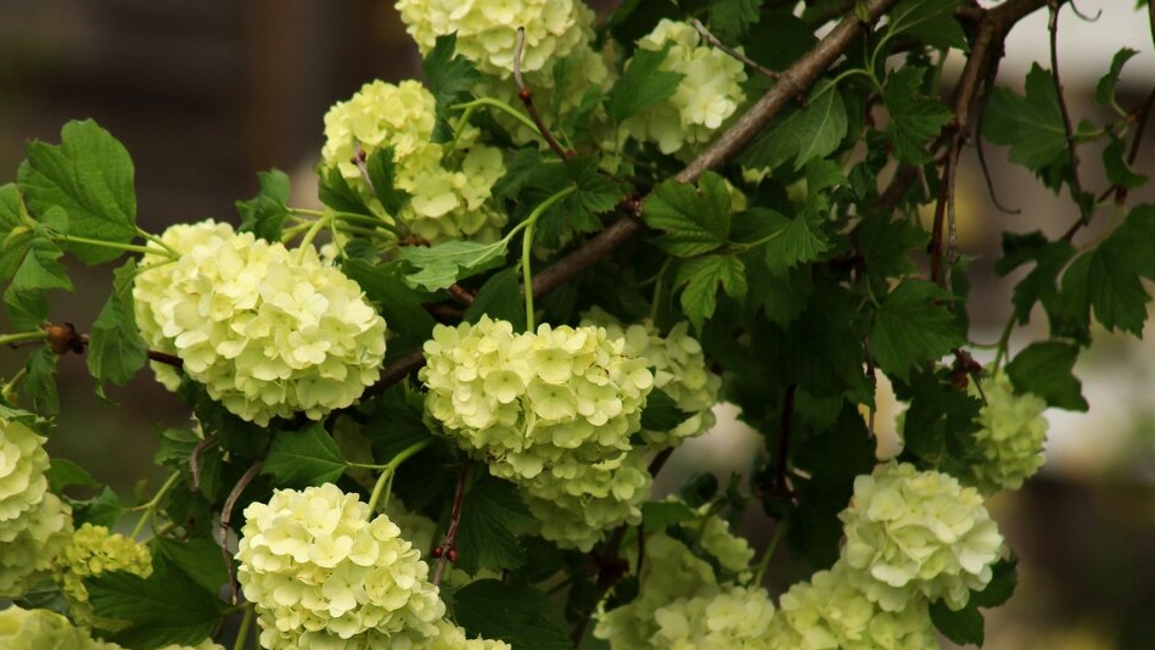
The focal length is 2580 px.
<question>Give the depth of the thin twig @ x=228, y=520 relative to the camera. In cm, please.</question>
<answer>Around 72.5 centimetres</answer>
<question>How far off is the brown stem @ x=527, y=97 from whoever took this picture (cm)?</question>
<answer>Around 74.6 centimetres</answer>
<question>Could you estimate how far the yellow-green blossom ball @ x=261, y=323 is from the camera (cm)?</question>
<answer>Around 69.2 centimetres</answer>
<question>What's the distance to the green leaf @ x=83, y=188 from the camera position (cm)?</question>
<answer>Around 75.0 centimetres</answer>
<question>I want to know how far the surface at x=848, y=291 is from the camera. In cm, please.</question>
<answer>Around 77.6 centimetres</answer>
